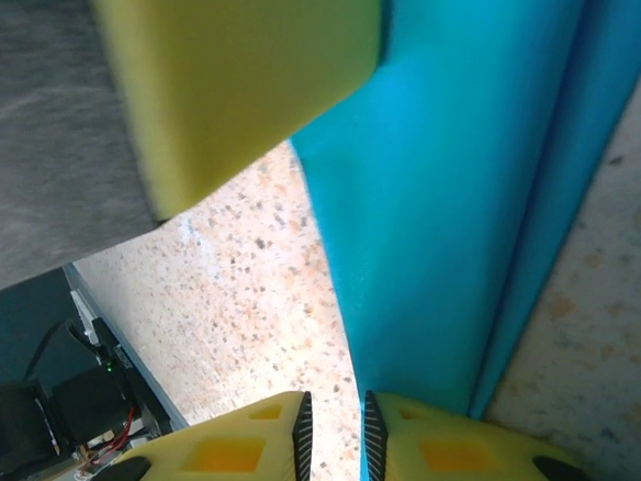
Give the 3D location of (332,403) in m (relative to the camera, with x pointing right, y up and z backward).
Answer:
(0.003, -0.046, -0.120)

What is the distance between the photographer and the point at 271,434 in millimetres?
69

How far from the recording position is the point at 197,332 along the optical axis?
8.03 inches

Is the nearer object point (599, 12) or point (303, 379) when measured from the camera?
point (599, 12)

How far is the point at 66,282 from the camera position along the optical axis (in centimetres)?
67.8

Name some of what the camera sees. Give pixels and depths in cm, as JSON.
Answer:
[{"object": "paper", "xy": [463, 205], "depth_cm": 6.4}]

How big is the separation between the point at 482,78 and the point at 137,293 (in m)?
0.28

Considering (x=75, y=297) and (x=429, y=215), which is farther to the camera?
(x=75, y=297)

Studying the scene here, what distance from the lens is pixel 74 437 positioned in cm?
38.0

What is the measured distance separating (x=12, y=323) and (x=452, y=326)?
758 mm

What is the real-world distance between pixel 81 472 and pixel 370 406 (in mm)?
435

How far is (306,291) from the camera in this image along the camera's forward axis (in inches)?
4.33

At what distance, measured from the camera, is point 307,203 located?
0.317 feet

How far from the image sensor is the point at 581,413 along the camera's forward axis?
0.06 meters

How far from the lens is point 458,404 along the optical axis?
0.08m

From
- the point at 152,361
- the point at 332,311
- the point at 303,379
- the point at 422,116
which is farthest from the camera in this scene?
the point at 152,361

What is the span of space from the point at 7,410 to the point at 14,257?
0.40 m

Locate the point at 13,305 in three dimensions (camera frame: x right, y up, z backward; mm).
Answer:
(-454, -97, -641)
